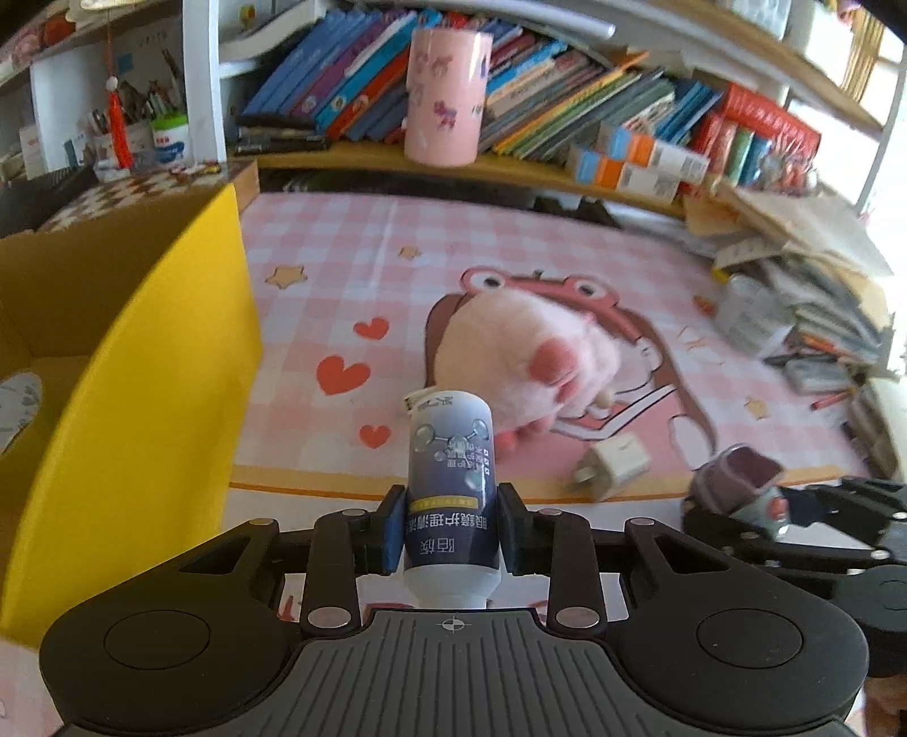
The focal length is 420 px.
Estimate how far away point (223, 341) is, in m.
0.185
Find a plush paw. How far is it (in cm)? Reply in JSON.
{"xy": [511, 363], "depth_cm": 18.3}
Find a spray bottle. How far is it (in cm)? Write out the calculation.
Position in the image: (451, 482)
Endpoints: (406, 499), (496, 499)
Span in the image = 496 - 406 = 90 px
Physical span: about 2.9 cm
Depth = focal length * physical span / span in the image = 420 * 2.9 / 90 = 13.5 cm
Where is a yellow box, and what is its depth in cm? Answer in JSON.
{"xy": [142, 363], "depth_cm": 11.2}
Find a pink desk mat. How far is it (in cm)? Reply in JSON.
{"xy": [352, 272], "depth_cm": 32.7}
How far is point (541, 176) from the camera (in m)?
0.452
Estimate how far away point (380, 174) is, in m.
0.488
